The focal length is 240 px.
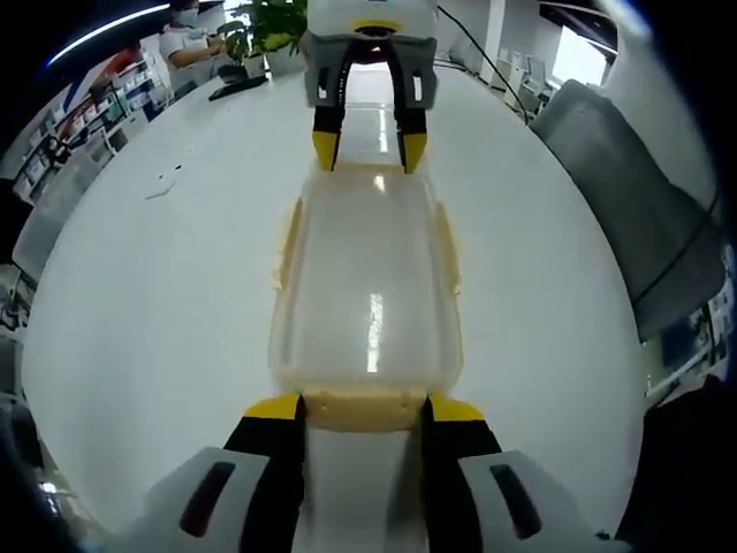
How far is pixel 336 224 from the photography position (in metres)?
0.174

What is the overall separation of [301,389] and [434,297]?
9.5 centimetres

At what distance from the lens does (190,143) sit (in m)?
0.282

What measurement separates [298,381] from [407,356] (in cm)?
6.0

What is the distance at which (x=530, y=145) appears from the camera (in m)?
0.272

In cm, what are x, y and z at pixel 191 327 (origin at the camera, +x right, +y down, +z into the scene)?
(-12.3, 3.0, 13.9)

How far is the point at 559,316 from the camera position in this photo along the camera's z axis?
14.3cm

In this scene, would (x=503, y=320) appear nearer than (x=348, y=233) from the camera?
Yes

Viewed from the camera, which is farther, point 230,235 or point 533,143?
point 533,143

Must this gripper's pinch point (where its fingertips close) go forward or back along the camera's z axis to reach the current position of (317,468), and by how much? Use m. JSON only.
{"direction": "back", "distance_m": 0.021}

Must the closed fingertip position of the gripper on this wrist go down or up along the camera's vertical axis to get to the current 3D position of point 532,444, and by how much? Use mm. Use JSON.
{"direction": "down", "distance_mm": 51}

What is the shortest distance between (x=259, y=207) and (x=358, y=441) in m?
0.191

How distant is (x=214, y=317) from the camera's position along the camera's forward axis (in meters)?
0.144

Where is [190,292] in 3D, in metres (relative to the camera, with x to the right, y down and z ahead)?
(-0.134, 0.005, 0.153)

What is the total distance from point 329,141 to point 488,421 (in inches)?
8.83

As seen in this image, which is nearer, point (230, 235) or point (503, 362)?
point (503, 362)

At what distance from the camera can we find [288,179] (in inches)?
8.17

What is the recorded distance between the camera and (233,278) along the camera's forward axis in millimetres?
158

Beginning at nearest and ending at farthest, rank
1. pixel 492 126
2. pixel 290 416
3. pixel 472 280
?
1. pixel 290 416
2. pixel 472 280
3. pixel 492 126

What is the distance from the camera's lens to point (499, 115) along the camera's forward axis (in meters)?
0.324

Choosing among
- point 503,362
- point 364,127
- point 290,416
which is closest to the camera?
point 290,416

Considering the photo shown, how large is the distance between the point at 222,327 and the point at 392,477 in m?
0.138

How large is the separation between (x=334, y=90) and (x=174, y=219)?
201mm

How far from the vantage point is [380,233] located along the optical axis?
0.547 ft

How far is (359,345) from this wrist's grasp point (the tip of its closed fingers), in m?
0.019

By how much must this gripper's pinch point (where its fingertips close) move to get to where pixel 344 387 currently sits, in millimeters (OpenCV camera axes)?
(-8, 1, -9)

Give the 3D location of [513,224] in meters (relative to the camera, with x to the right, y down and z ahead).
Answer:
(0.132, -0.055, 0.184)
